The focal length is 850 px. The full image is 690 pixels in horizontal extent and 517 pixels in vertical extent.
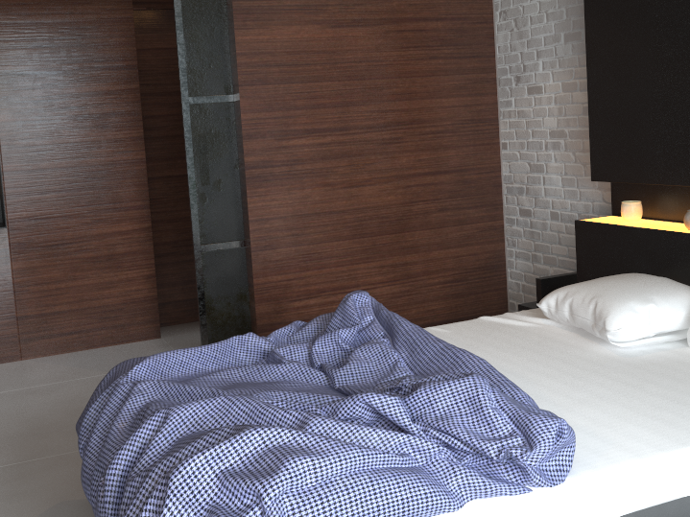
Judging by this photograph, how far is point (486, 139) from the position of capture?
4.74m

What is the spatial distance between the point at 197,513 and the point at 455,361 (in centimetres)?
96

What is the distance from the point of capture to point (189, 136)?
162 inches

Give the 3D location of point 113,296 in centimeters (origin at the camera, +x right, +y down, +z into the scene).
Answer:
(-143, 24, 519)

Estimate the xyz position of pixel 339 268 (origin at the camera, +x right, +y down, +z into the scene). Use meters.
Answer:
(-0.03, 0.05, 4.45)

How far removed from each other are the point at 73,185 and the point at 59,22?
0.97 meters

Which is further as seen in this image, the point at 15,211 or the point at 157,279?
the point at 157,279

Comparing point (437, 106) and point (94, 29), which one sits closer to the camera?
point (437, 106)

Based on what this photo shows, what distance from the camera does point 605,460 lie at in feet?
6.90

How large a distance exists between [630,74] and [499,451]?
2.22 metres

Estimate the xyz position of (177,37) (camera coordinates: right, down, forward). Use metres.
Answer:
(-0.82, -1.08, 4.03)

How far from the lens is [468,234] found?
4.76 meters

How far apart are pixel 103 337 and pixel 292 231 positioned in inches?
64.0

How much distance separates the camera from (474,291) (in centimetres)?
483

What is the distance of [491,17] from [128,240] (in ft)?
8.30

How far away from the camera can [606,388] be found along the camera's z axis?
8.57 feet

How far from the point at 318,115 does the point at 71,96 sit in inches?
64.6

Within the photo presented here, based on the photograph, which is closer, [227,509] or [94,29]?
[227,509]

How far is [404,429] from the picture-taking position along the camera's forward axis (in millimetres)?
1991

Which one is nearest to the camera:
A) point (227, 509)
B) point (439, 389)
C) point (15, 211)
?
point (227, 509)

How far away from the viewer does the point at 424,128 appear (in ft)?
15.0

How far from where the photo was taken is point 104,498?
1.99 m

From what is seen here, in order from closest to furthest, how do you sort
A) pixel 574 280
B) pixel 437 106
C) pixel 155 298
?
pixel 574 280 < pixel 437 106 < pixel 155 298
